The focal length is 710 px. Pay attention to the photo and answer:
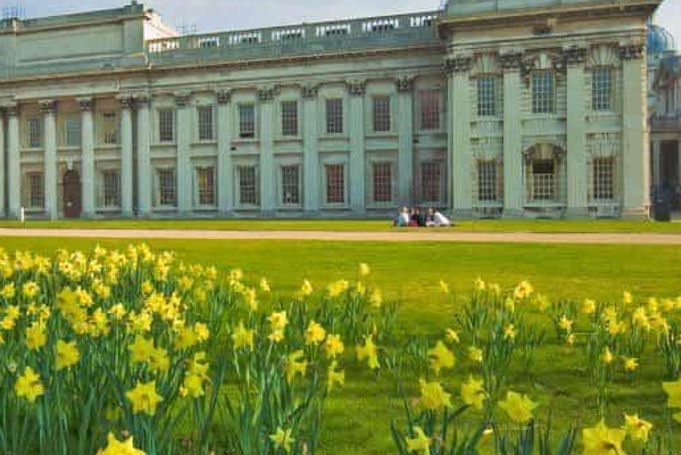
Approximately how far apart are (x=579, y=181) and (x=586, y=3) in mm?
9123

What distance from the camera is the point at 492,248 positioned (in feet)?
59.0

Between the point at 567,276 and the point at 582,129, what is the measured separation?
30.0 metres

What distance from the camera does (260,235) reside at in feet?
79.5

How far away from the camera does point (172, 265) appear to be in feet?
33.9

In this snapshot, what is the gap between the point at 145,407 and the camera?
9.08 feet

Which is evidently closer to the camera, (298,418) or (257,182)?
(298,418)

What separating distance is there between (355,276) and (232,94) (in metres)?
36.8

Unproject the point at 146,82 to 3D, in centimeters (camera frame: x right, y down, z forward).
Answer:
(-1322, -986, 4686)

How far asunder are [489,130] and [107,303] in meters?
36.5

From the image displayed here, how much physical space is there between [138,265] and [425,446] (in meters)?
6.64

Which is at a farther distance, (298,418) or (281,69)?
(281,69)

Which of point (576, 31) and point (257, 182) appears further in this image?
point (257, 182)

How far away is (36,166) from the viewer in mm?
49678

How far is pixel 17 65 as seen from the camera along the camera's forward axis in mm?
48986

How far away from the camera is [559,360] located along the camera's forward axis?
6.58m

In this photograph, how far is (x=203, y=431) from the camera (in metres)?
3.13

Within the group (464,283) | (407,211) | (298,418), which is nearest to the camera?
(298,418)

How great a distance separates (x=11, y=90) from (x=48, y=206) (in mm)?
8919

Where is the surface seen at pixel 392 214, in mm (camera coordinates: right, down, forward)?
(2974, -838, 44503)

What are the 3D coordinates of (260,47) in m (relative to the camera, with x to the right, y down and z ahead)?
(-5.28, -11.75, 45.88)

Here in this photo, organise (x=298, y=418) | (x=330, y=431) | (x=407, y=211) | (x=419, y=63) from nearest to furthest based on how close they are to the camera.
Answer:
(x=298, y=418) → (x=330, y=431) → (x=407, y=211) → (x=419, y=63)

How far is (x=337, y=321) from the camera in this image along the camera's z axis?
22.3 ft
